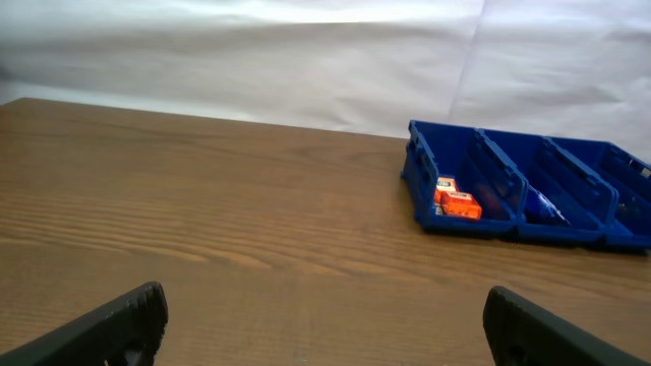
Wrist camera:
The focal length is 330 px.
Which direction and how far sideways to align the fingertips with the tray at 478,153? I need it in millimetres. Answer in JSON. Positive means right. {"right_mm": 193}
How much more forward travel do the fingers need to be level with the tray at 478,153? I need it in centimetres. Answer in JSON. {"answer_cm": 35.8}
